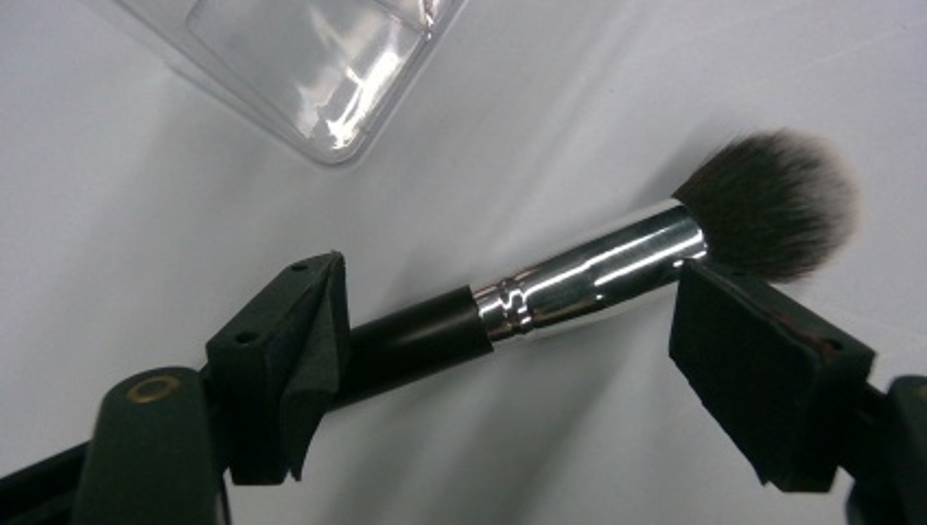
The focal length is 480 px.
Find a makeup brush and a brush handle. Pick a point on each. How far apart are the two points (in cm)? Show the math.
Makeup brush: at (757, 213), depth ≈ 9.8 cm
Brush handle: at (423, 340), depth ≈ 10.4 cm
Offset across the image ≈ 7.5 cm
Depth offset = 10.4 - 9.8 = 0.6 cm
Distance = √(offset across the image² + depth offset²) = √(7.5² + 0.6²) = 7.5 cm
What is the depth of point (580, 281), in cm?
10.3
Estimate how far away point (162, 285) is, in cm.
11.9
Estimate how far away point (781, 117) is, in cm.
12.1
